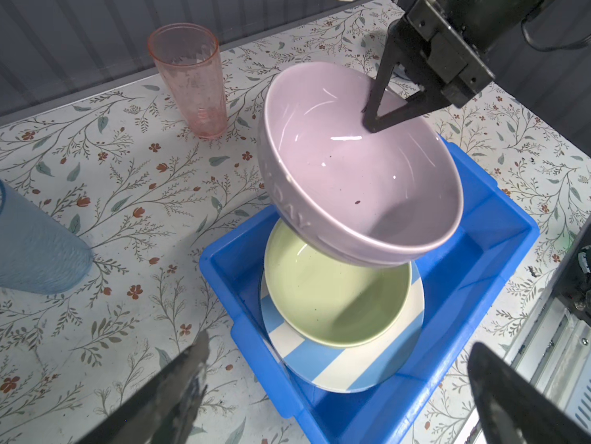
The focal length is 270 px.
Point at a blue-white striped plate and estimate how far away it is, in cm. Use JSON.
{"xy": [348, 370], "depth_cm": 29.2}
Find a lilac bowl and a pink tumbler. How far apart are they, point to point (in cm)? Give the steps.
Lilac bowl: at (366, 191), depth: about 24.3 cm
Pink tumbler: at (184, 47), depth: about 37.7 cm
Difference in the image plane: about 31.1 cm
Depth difference = 37.7 - 24.3 = 13.4 cm
Straight-line distance = sqrt(difference in the image plane^2 + depth difference^2) = sqrt(31.1^2 + 13.4^2) = 33.9 cm
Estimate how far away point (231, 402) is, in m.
0.301
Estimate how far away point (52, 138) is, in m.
0.406
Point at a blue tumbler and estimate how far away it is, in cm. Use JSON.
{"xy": [36, 248], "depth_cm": 25.7}
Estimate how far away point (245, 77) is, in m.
0.530
